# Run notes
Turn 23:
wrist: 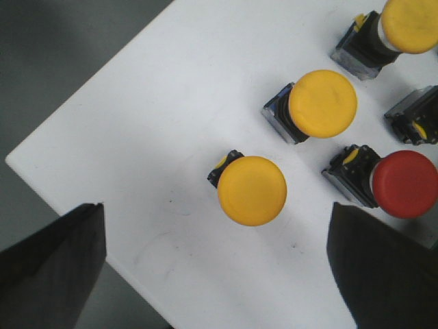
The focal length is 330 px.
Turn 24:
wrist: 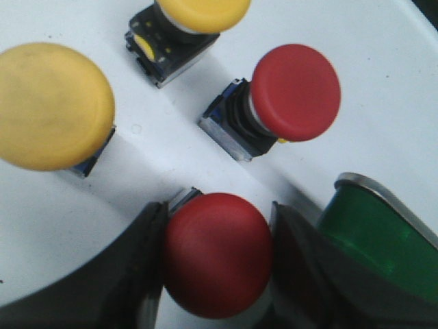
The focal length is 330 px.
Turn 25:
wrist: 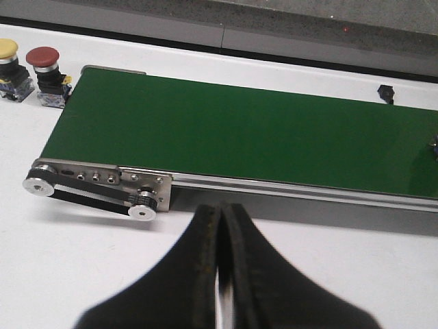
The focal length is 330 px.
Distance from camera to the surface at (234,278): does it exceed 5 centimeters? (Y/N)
Y.
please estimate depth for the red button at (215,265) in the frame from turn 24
10.3 centimeters.
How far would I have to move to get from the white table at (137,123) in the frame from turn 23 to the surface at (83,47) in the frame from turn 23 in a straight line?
86.7 centimeters.
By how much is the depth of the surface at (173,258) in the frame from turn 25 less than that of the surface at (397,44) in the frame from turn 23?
11.2 centimeters.
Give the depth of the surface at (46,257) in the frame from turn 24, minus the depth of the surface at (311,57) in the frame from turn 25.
-44.9 centimeters.
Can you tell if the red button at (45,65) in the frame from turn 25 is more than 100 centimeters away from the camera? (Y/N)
N.
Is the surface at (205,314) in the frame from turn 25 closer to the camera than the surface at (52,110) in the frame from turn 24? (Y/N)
Y.
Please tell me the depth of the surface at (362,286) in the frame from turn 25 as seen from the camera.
35.4 centimeters.
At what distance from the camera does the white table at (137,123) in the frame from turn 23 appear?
25.2 centimeters.
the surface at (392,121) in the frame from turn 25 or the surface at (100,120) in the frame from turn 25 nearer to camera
The surface at (100,120) in the frame from turn 25.
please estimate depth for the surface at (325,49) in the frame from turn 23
26.3 centimeters.
